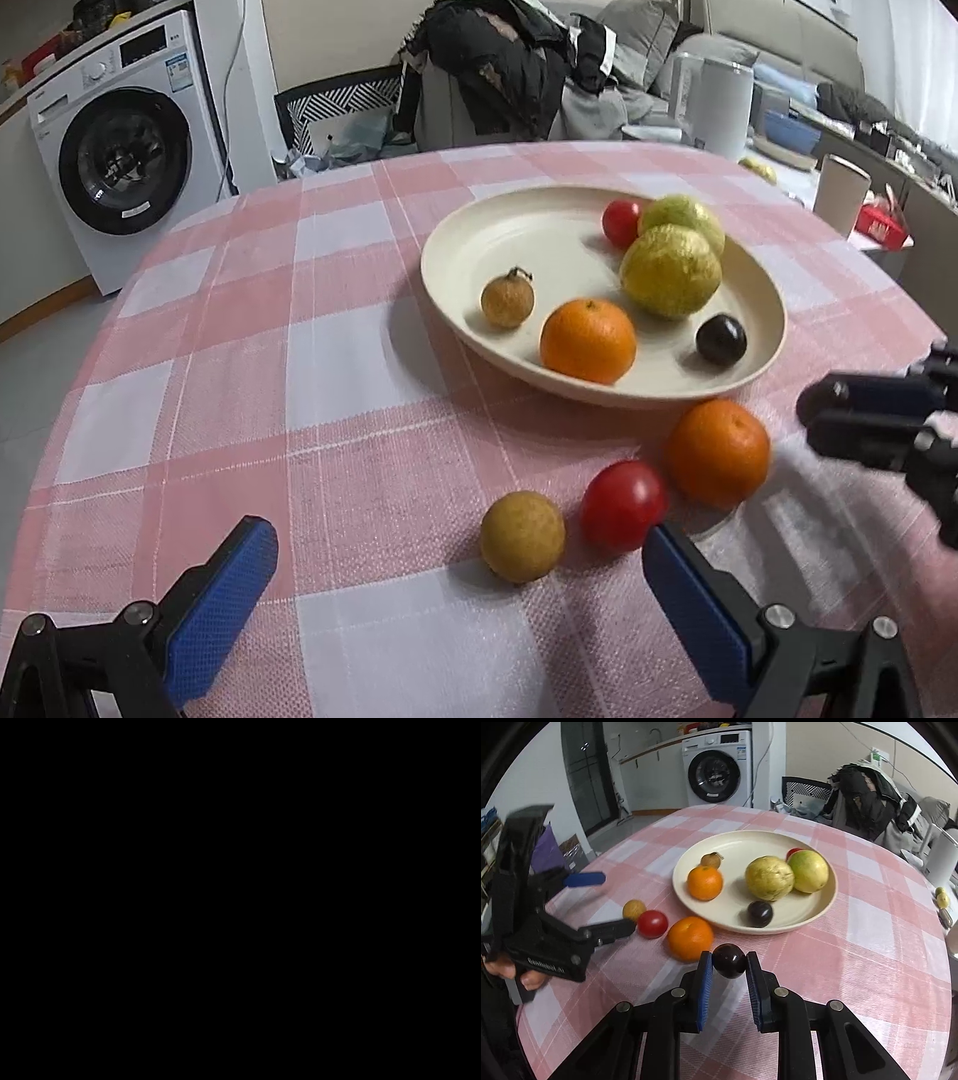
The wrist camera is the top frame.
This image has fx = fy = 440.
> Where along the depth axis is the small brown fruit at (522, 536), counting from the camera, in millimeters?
Around 139mm
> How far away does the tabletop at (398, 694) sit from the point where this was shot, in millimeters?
Around 127mm
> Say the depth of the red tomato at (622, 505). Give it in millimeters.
Around 144mm
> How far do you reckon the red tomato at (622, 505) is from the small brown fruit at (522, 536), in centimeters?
Around 3.8cm
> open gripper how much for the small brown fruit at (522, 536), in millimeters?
Around 30mm
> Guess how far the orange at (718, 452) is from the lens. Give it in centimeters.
Around 14.8cm
